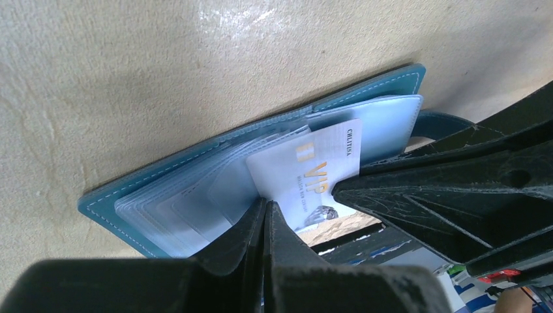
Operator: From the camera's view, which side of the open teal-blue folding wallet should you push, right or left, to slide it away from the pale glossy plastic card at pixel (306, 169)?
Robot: left
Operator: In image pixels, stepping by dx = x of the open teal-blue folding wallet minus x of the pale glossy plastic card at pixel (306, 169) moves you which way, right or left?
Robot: right
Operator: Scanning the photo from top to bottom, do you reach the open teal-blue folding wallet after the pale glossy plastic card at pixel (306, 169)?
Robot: no
